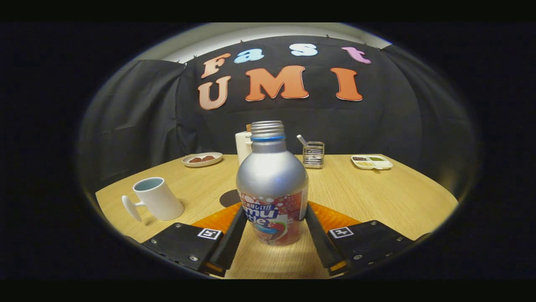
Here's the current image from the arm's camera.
Query: the silver bottle, width
Result: 0.062 metres
Query: Which one is closer to the lens, the silver bottle or the dark round coaster, in this image?
Result: The silver bottle
Query: For my depth test, please say which of the white container and the wooden table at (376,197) is the farther object.
Result: The white container
